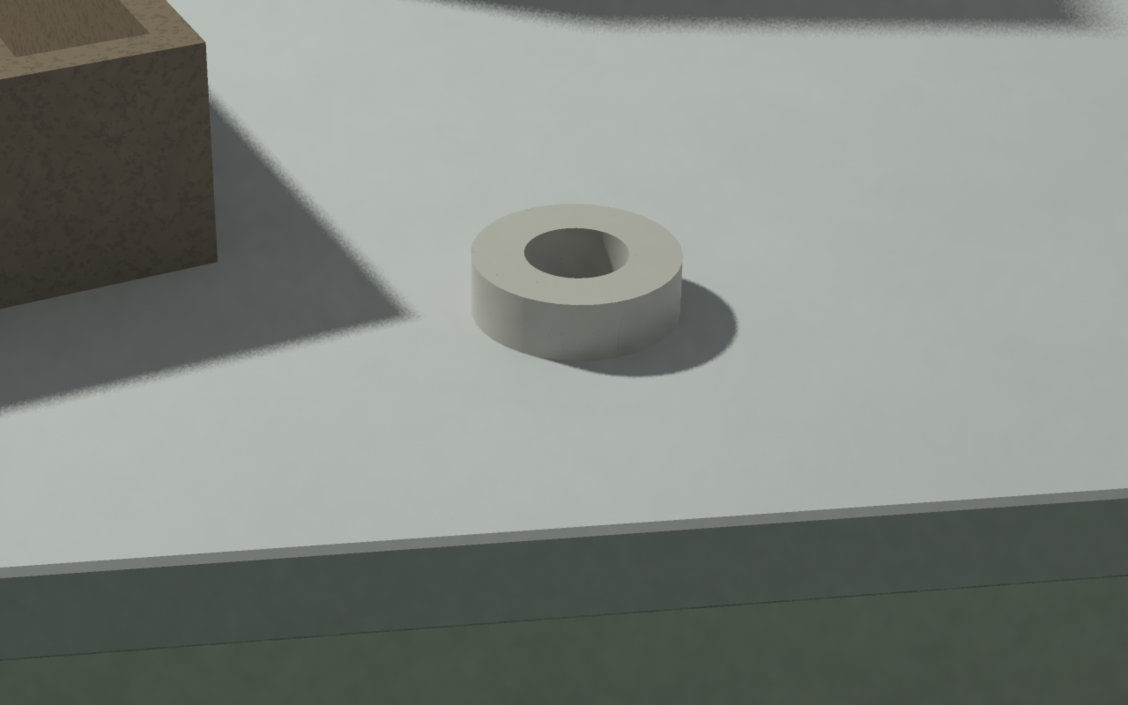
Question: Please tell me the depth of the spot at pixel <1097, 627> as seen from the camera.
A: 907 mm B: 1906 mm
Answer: B

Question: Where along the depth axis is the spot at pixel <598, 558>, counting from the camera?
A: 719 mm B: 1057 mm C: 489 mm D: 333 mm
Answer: A

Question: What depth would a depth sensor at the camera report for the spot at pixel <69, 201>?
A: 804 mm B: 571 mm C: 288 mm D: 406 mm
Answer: A

